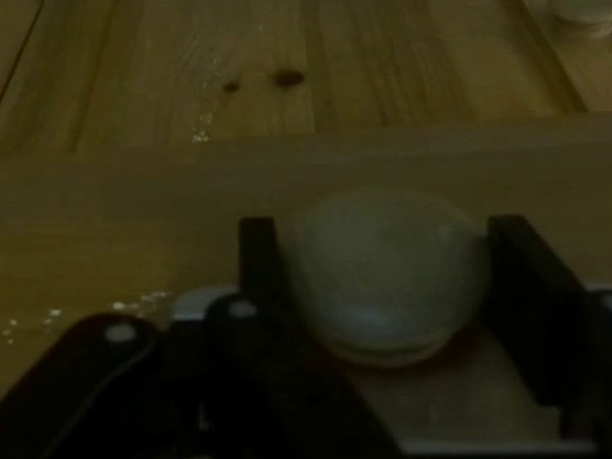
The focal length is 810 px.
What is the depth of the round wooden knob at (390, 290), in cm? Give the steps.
Real size ≈ 3.9 cm
Edges: (375, 187), (402, 367)
Size in the image = √((402 − 375)² + (367 − 187)²) = 182 px
Depth = focal length × real size ÷ size in the image = 810 × 3.9 ÷ 182 = 17.4 cm
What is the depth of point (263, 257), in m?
0.15
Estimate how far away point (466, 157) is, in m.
0.21
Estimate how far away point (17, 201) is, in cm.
21.5
